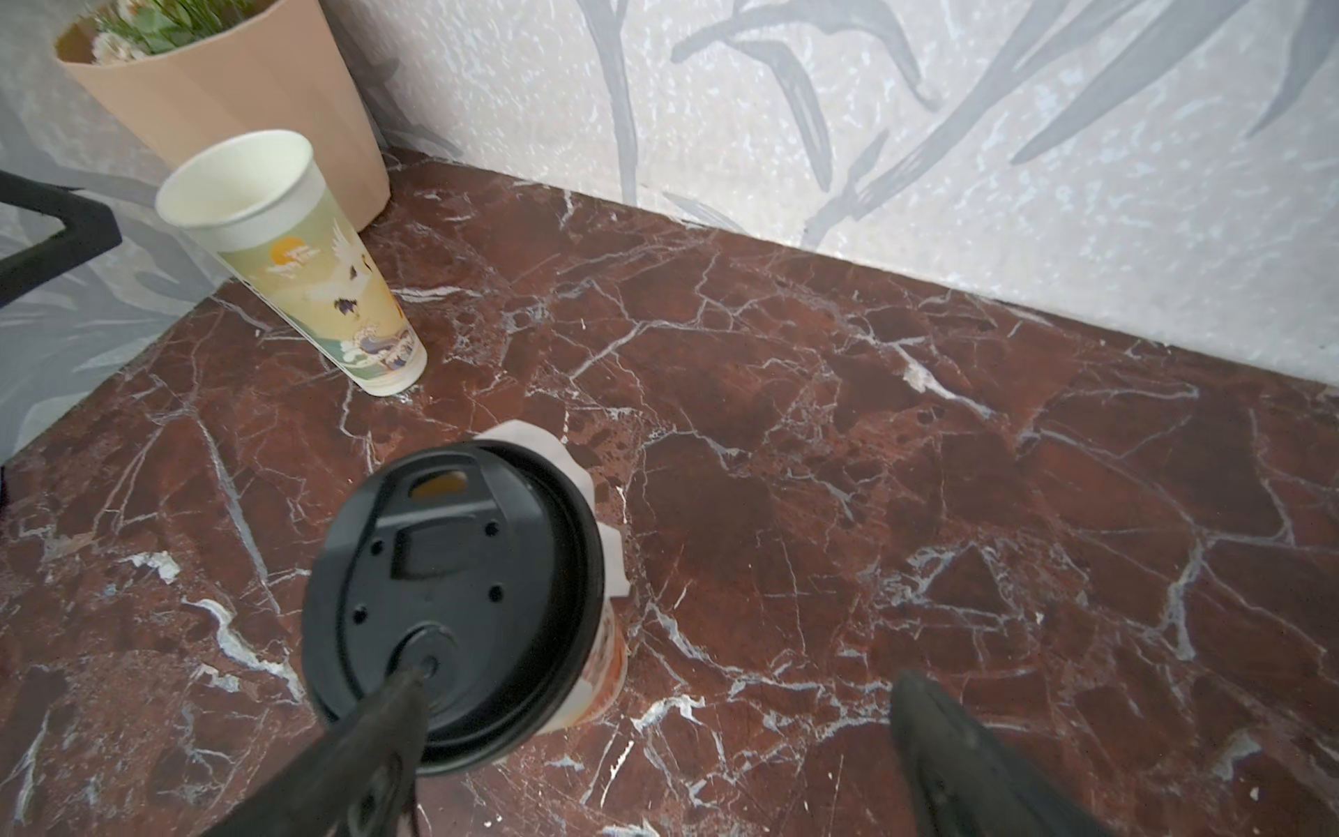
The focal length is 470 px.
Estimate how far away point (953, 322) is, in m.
0.390
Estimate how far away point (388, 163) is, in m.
0.596
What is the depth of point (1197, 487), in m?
0.306
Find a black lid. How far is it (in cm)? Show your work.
Position in the image: (457, 573)
Opposite edges: (330, 530), (580, 670)
Size in the image = √((580 - 330)² + (670 - 530)²) = 287 px
True size ≈ 8.2 cm
Distance from the camera = focal length · true size / size in the image = 470 · 8.2 / 287 = 13.4 cm
